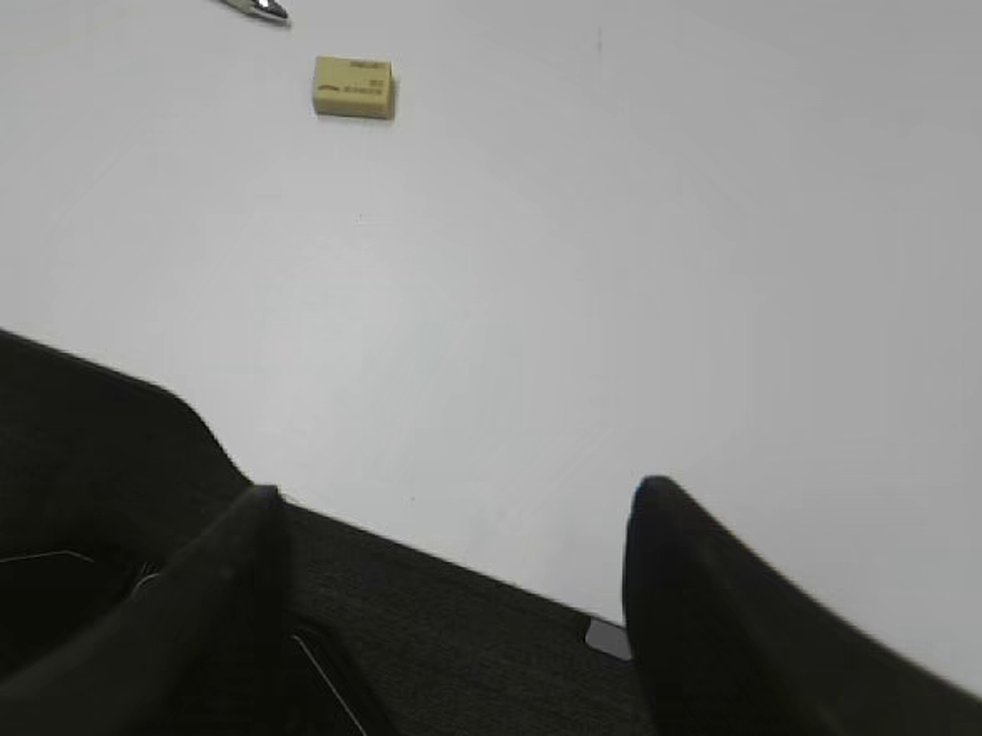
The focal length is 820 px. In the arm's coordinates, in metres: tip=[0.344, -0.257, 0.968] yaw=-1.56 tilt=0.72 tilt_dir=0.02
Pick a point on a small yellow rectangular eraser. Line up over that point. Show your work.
Small yellow rectangular eraser: at (352, 87)
Going straight down, the gripper lands at: (455, 612)
Gap right in the picture ≈ -0.043 m
Gap up in the picture ≈ 0.200 m
Picture right, in the arm's axes = (cos(yaw), sin(yaw)) = (cos(-1.56), sin(-1.56)) = (0.011, -1.000)
Picture up, in the arm's axes = (-sin(yaw), cos(yaw)) = (1.000, 0.011)
Move = gap right × picture right + gap up × picture up = -0.043 × (0.011, -1.000) + 0.200 × (1.000, 0.011) = (0.200, 0.045) m
New position = tip + move = (0.344, -0.257) + (0.200, 0.045) = (0.544, -0.212) m
Length of the move = √(0.200² + 0.045²) = 0.205 m
Lined up before moving (within 0.02 m)? 0.205 ≥ 0.02, so no
